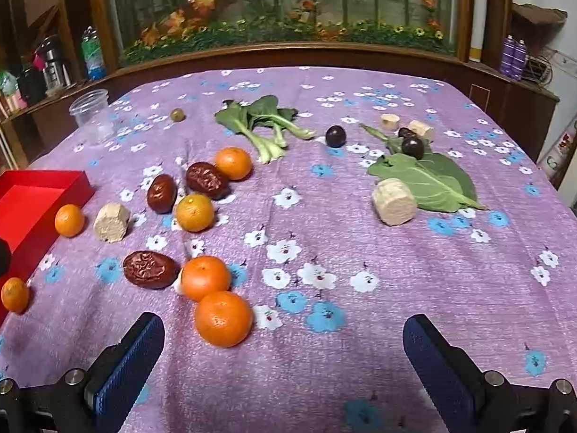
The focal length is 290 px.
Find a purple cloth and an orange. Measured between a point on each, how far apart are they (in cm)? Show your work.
Purple cloth: pixel (312, 420), depth ~ 13.4 cm
Orange: pixel (223, 313), depth ~ 16.0 cm
Difference in the image plane ~ 7.6 cm
Depth difference = 16.0 - 13.4 = 2.6 cm
Total distance = sqrt(difference in the image plane**2 + depth difference**2) = sqrt(7.6**2 + 2.6**2) = 8.0 cm
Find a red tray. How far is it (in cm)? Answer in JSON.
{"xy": [37, 202], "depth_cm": 29.7}
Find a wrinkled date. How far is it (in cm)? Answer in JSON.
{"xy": [147, 268], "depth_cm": 19.2}
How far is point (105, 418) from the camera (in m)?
0.055
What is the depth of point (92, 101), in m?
0.381
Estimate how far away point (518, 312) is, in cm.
16.4
